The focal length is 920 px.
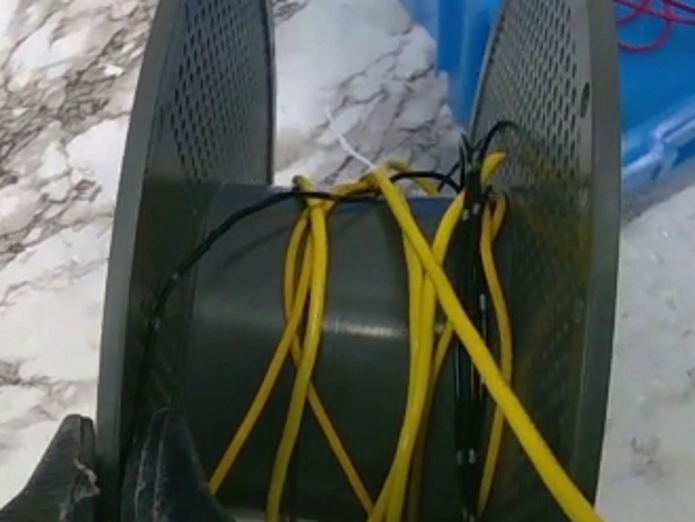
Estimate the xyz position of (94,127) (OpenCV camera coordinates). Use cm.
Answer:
(-11.7, -6.2, 41.2)

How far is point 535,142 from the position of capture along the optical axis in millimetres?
154

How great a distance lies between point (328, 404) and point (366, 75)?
0.253 m

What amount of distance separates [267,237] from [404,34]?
0.246 meters

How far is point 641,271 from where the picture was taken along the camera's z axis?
376 millimetres

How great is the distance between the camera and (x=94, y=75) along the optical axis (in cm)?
41.9

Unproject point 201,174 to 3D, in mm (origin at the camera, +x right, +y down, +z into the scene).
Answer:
(-27, -16, 168)

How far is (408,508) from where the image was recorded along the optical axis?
17.5cm

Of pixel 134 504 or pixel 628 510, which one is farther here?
pixel 628 510

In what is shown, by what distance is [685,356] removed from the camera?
1.202ft

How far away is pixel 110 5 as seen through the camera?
0.427 m

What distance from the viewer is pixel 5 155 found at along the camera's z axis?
0.411m

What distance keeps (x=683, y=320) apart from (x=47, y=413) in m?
0.256

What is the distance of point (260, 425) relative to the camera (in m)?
0.175

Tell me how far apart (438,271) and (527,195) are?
2.4 centimetres

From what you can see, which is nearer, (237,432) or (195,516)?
(195,516)

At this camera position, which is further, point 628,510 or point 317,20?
point 317,20
